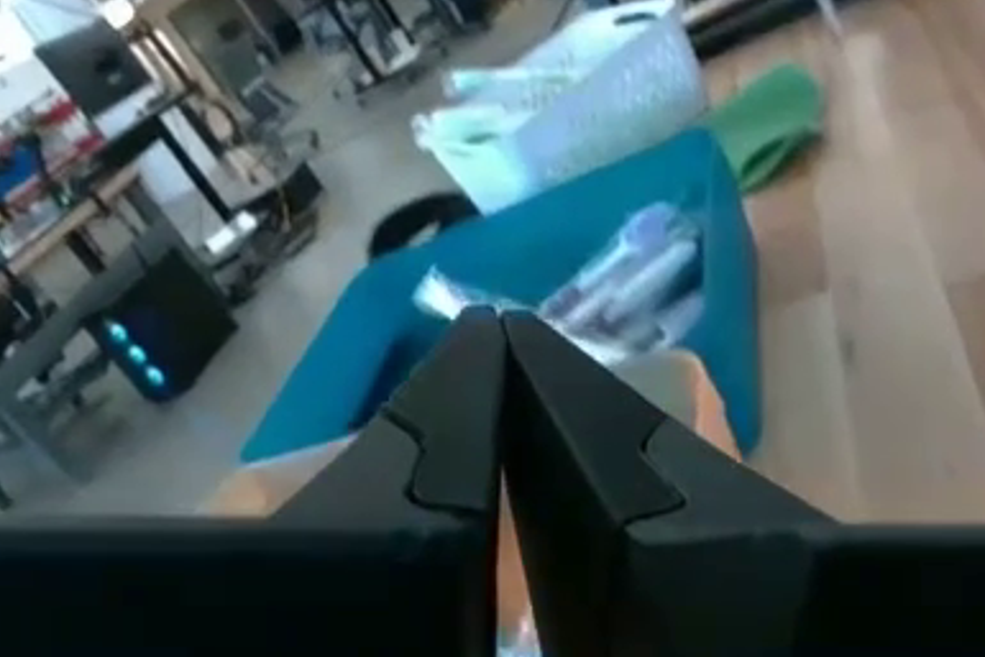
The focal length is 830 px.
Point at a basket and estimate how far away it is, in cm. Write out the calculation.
Position in the image: (602, 93)
Edge pixels: (435, 156), (689, 49)
Size in the image = √((689 - 435)² + (156 - 49)²) = 276 px
Physical size ≈ 20.5 cm
Depth = focal length × physical size / size in the image = 830 × 20.5 / 276 = 61.6 cm
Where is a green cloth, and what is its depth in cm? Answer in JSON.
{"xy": [763, 121], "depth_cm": 53.9}
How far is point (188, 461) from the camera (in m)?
2.976
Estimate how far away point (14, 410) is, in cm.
339.5
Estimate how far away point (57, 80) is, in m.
4.009
